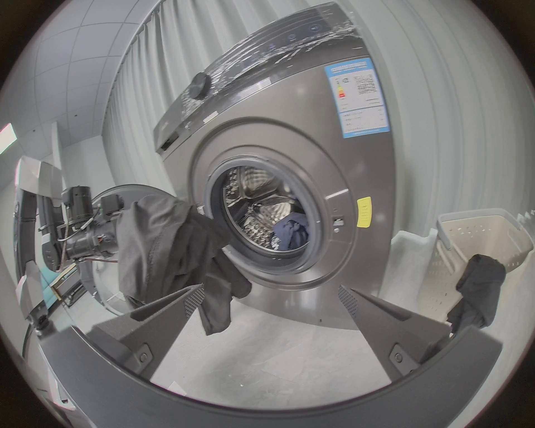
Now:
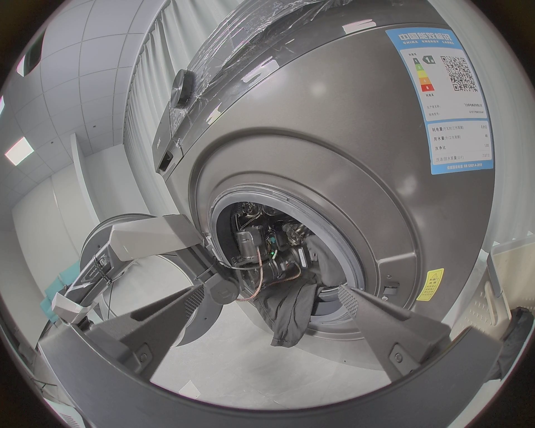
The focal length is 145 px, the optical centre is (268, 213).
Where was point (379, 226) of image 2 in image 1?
[322, 173]
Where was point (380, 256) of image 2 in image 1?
[326, 194]
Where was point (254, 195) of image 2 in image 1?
[245, 160]
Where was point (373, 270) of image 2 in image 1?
[324, 205]
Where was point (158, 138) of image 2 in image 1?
[164, 122]
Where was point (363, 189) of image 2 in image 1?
[310, 150]
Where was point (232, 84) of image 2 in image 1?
[240, 89]
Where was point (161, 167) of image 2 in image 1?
[163, 147]
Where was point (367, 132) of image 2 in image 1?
[310, 120]
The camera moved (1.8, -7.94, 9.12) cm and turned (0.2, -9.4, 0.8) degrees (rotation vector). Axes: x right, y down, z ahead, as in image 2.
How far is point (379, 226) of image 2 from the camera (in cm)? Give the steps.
Match in image 1: (322, 173)
Lens distortion: too large to triangulate
Depth ~ 11.6 cm
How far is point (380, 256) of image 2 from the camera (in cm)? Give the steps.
Match in image 1: (326, 194)
Lens distortion: too large to triangulate
Depth ~ 12.8 cm
